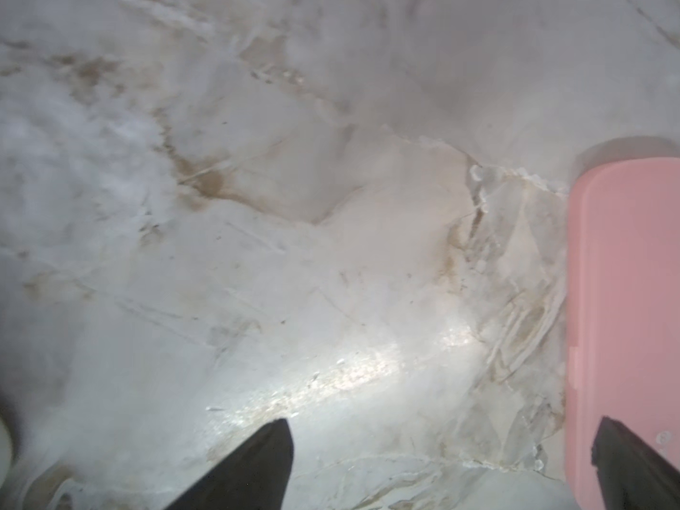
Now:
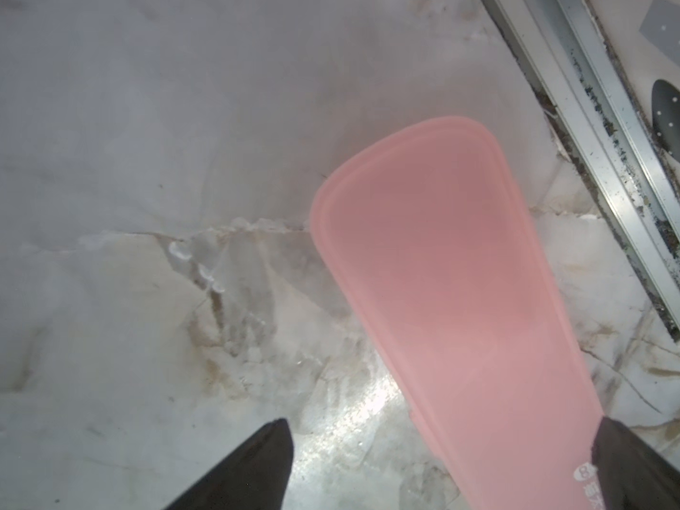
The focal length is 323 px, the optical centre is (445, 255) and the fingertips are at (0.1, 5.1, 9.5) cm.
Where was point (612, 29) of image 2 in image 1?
out of view
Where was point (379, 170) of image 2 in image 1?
[641, 175]
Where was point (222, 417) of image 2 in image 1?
[433, 303]
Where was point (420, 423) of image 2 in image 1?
[579, 358]
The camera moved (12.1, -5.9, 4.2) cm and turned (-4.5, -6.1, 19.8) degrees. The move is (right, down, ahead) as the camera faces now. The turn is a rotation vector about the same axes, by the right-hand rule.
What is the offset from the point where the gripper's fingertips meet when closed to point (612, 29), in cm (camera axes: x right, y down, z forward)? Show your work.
Match in image 1: out of view, so can't triangulate
Estimated depth ≈ 16.3 cm
Right of the camera ≈ 8.5 cm
Down from the camera ≈ -10.6 cm
Offset = (right, down, depth) - fingertips = (8.5, -10.6, 16.3) - (0.1, 5.1, 9.5) = (8.4, -15.7, 6.8) cm
Between the fingers? no
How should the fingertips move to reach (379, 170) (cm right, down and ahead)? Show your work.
Match in image 1: (641, 175)
Lens distortion: small
Without the rotation = (641, 175) rotated by (4.5, 6.1, -19.8) degrees = (650, 66)
Shift in x = 650 - 379 = 271 px
Pixels from centre = 650 - 445 = 205 px
Depth = (focal length · move right - pixels from centre · move ahead) / shift = (323 · 12.1 - 205 · 4.2) / 271 = (3908.3 - 861) / 271 = 3047.3 / 271 = 11.2 cm
Right of the camera ≈ -2.3 cm
Down from the camera ≈ -2.8 cm
Offset = (right, down, depth) - fingertips = (-2.3, -2.8, 11.2) - (0.1, 5.1, 9.5) = (-2.4, -7.9, 1.7) cm
Between the fingers? no
